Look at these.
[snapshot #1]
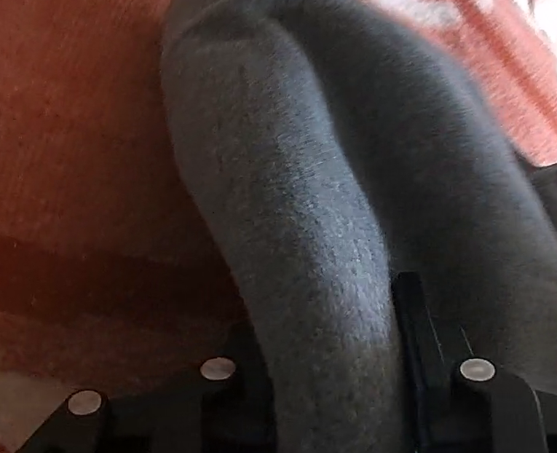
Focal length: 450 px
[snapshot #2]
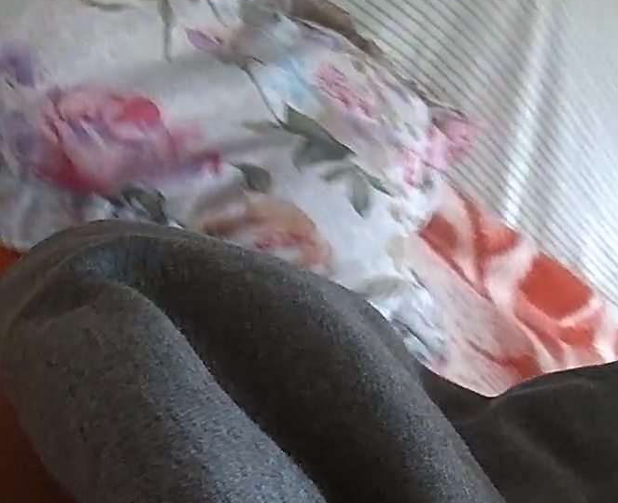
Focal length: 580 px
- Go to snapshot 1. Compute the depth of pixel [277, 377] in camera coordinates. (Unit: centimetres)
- 8.6 centimetres
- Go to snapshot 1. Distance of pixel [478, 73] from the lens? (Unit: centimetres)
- 36.8 centimetres
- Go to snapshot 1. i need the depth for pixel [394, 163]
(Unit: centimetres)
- 13.8 centimetres
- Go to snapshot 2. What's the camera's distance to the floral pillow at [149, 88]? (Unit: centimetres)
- 33.0 centimetres
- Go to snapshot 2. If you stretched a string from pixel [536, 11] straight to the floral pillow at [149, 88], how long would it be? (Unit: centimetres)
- 36.3 centimetres
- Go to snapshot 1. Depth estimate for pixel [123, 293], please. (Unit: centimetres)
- 15.3 centimetres
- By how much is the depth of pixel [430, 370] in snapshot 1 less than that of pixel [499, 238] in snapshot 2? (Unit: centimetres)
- 50.7 centimetres
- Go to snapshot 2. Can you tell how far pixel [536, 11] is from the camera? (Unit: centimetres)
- 47.9 centimetres
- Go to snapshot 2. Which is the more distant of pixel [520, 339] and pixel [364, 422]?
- Pixel [520, 339]
